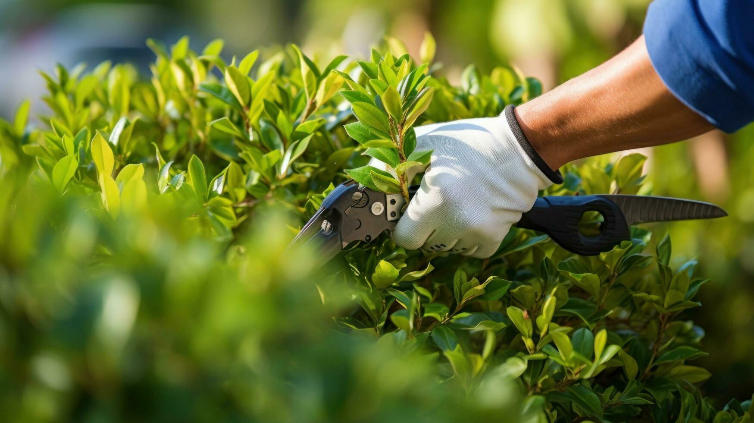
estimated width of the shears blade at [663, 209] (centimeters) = 2.3
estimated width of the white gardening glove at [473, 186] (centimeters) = 12.0
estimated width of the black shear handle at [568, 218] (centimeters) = 5.0
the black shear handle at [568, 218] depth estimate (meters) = 0.825
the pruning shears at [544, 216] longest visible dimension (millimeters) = 381
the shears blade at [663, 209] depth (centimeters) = 85.7
